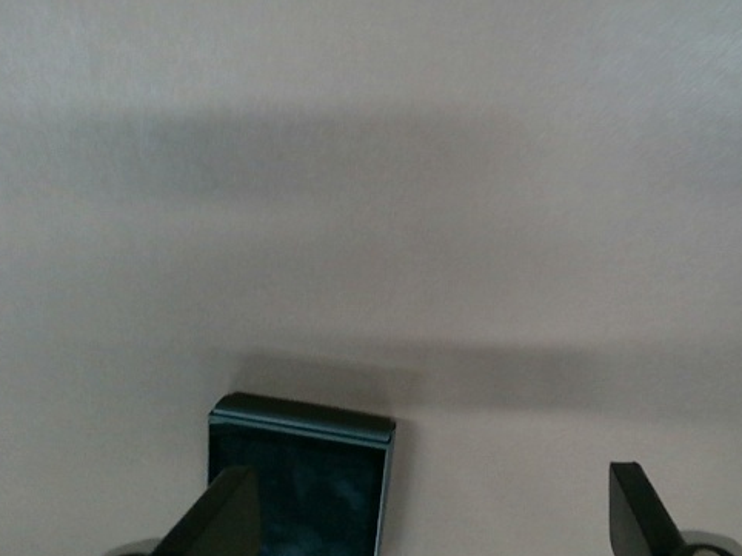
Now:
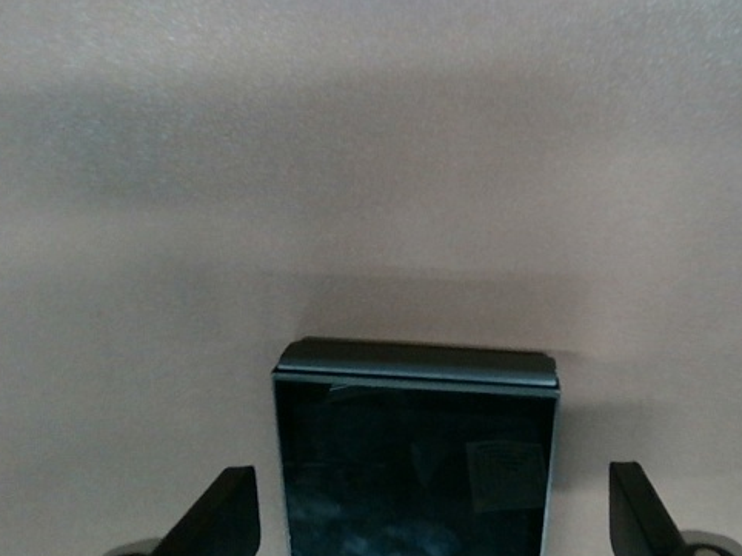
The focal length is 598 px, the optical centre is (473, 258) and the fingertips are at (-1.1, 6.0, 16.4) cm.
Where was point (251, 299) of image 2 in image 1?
[198, 362]
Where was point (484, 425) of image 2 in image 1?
[340, 462]
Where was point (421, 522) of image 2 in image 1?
[296, 524]
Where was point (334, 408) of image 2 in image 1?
[246, 442]
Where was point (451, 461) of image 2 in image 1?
[319, 483]
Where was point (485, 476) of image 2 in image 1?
[340, 496]
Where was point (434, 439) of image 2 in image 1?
[308, 468]
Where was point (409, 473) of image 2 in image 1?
[291, 490]
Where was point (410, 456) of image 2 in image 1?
[292, 478]
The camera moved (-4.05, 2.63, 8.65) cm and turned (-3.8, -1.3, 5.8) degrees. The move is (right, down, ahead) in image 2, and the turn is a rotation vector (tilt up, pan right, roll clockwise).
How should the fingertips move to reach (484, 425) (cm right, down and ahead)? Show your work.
Match in image 1: (340, 462)
Lens distortion: small
With the camera's turn undone = (340, 462) rotated by (3.8, 1.3, -5.8) degrees = (375, 429)
Shift in x = 375 - 484 = -109 px
Pixels from centre = 375 - 473 = -98 px
Depth = (focal length · move right - pixels from centre · move ahead) / shift = (598 · (-4.05) - (-98) · 8.65) / (-109) = (-2421.9 - (-847.7)) / (-109) = -1574.2 / (-109) = 14.4 cm
Right of the camera = (x - centre x) · depth / focal length = (484 - 473) · 14.4 / 598 = 0.3 cm
Down from the camera = (y - centre y) · depth / focal length = (425 - 258) · 14.4 / 598 = 4.0 cm
Offset = (right, down, depth) - fingertips = (0.3, 4.0, 14.4) - (-1.1, 6.0, 16.4) = (1.4, -2.0, -2.0) cm
Would closing now pinch that exact spot? no
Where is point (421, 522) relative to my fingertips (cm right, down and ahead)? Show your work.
Match in image 1: (296, 524)
Lens distortion: small
With the camera's turn undone = (296, 524) rotated by (3.8, 1.3, -5.8) degrees = (340, 492)
Shift in x = 340 - 421 = -81 px
Pixels from centre = 340 - 473 = -133 px
Depth = (focal length · move right - pixels from centre · move ahead) / shift = (598 · (-4.05) - (-133) · 8.65) / (-81) = (-2421.9 - (-1150.45)) / (-81) = -1271.45 / (-81) = 15.7 cm
Right of the camera = (x - centre x) · depth / focal length = (421 - 473) · 15.7 / 598 = -1.4 cm
Down from the camera = (y - centre y) · depth / focal length = (522 - 258) · 15.7 / 598 = 6.9 cm
Offset = (right, down, depth) - fingertips = (-1.4, 6.9, 15.7) - (-1.1, 6.0, 16.4) = (-0.3, 0.9, -0.7) cm
Would closing now pinch that exact spot? yes
